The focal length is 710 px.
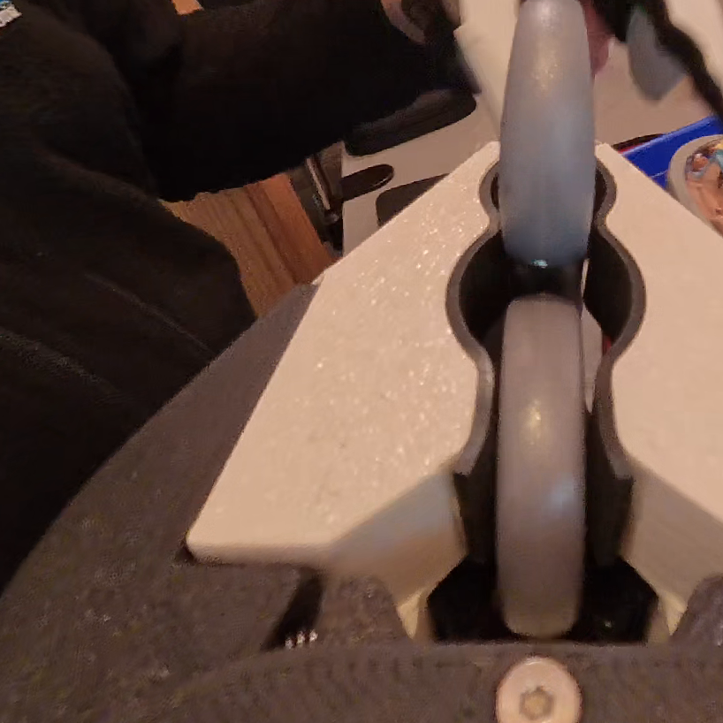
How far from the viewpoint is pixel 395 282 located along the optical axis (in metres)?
0.096

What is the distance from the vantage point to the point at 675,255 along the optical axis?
0.091 metres

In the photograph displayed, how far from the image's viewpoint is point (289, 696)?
58 mm

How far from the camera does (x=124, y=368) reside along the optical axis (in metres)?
0.339

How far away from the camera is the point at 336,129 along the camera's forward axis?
45.5cm

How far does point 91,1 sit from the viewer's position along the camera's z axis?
0.423 meters

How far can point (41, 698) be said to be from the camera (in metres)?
0.067

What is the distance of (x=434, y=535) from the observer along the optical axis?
7.5 cm

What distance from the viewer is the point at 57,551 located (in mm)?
76
